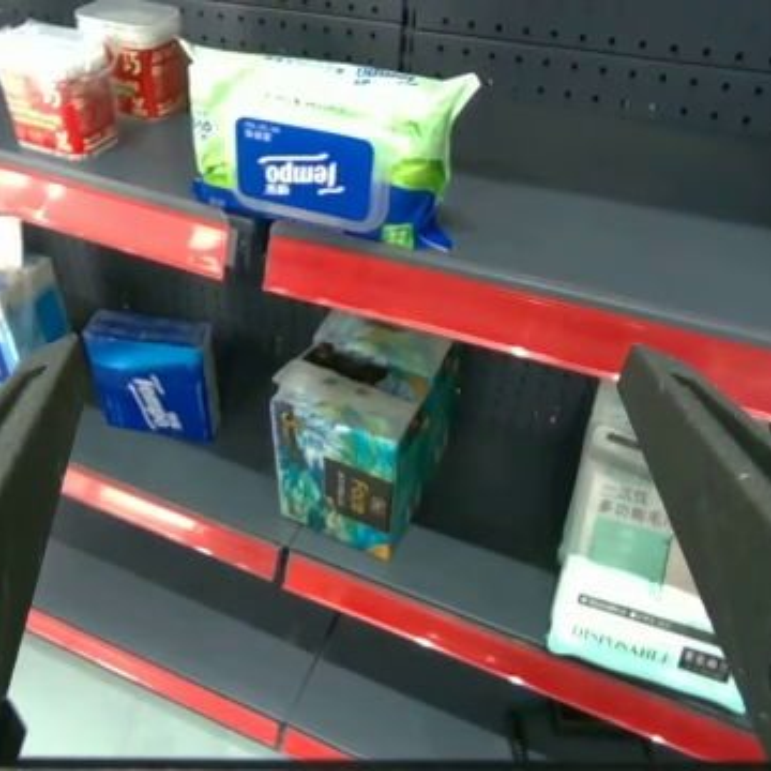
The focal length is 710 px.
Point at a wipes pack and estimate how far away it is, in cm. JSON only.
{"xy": [318, 131], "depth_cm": 43.9}
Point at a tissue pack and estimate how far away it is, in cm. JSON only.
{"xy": [146, 350], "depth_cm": 80.5}
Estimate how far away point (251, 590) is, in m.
1.15
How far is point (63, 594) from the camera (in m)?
1.17
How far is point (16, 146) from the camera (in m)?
0.59
